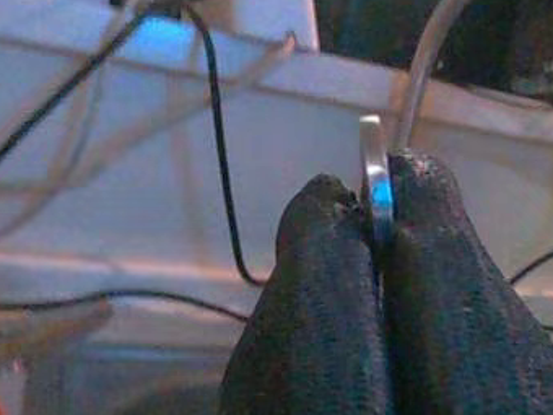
Q: Is the camera closer to the point at <295, 401> than to the point at <545, 283>? (Y/N)
A: Y
Q: Is the camera closer to the point at <420, 363> than to the point at <82, 174>? (Y/N)
A: Y
Q: Is the camera closer to the point at <519, 126> than to the point at <478, 319>? (Y/N)
A: N
Q: From the point at <420, 363>, how far is the point at <478, 319>, in metres?
A: Roughly 0.007 meters in a straight line.
Q: depth of the point at <93, 205>
(Unit: metres)
A: Around 0.501 meters.
Q: What is the true 3D distance from the point at <519, 126> to the point at <545, 283>, in metres?
A: Best guess: 0.196 meters.
